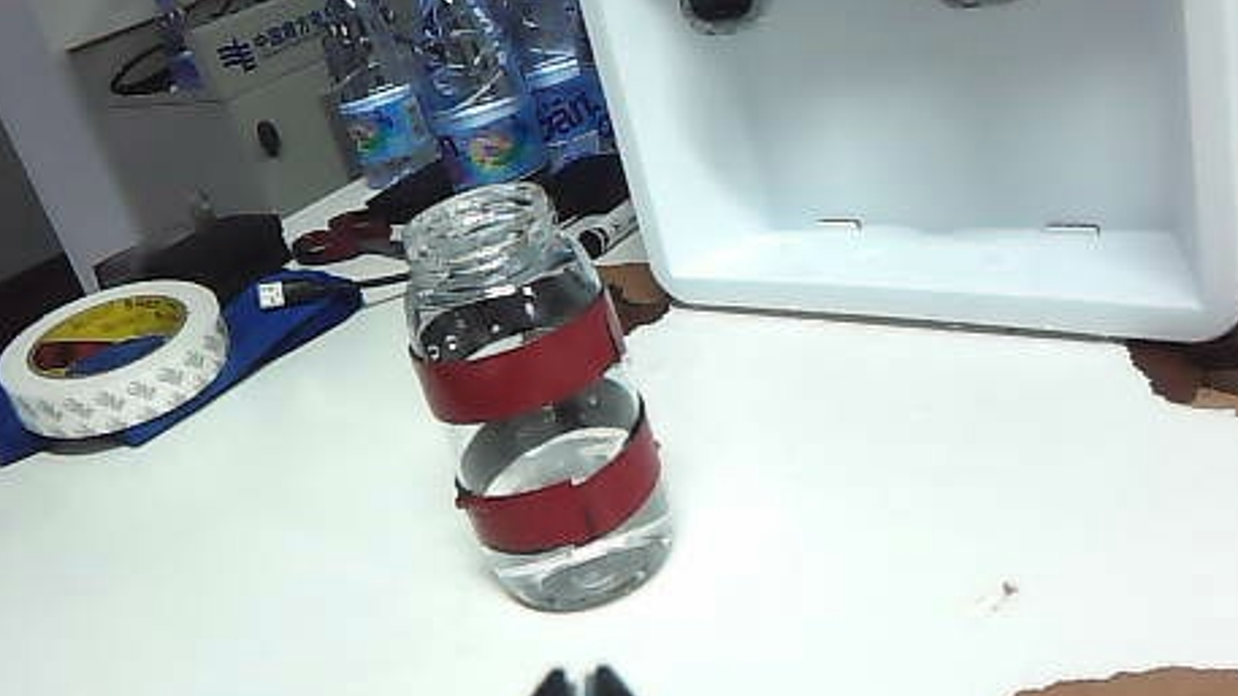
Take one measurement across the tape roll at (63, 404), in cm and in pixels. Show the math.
Actual size ≈ 11.1 cm
Opposite edges: (12, 398), (220, 320)
Size in pixels = √((220 − 12)² + (398 − 320)²) = 222 px
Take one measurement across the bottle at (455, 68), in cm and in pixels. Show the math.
Actual size ≈ 5.6 cm
Opposite edges: (424, 79), (509, 51)
Size in pixels = √((509 − 424)² + (79 − 51)²) = 89 px
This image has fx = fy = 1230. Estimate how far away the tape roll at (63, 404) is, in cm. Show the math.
Depth = focal length × actual size / size in pixels = 1230 × 11.1 / 222 = 61.5 cm
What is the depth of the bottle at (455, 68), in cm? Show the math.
Depth = focal length × actual size / size in pixels = 1230 × 5.6 / 89 = 77.4 cm
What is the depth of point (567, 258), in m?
0.371
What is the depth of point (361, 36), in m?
0.894
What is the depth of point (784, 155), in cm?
55.0
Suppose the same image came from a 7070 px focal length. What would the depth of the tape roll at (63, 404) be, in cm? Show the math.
Depth = focal length × actual size / size in pixels = 7070 × 11.1 / 222 = 353.5 cm
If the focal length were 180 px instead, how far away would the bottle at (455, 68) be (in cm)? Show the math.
Depth = focal length × actual size / size in pixels = 180 × 5.6 / 89 = 11.3 cm
